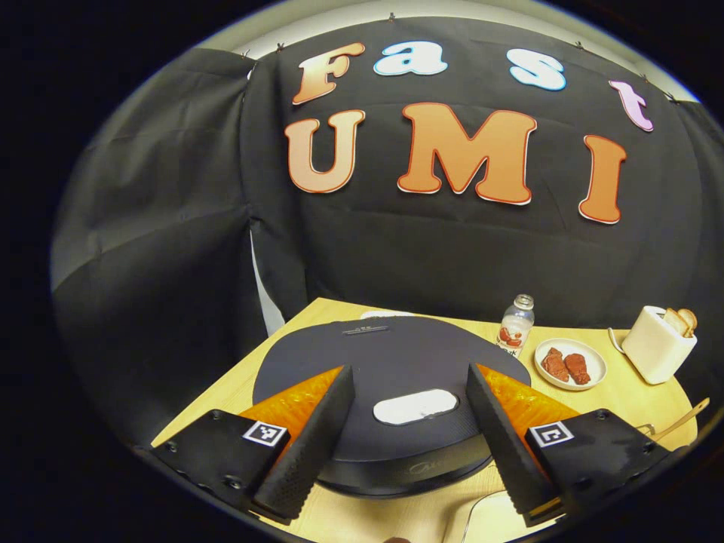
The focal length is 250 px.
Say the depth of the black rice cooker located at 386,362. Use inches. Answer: 7 in
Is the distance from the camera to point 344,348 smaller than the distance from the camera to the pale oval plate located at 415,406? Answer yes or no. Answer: no
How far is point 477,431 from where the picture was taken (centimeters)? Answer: 10 cm
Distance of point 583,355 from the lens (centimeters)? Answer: 37 cm
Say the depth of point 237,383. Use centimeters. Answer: 42 cm
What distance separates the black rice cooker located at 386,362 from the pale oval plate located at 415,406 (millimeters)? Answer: 59 mm
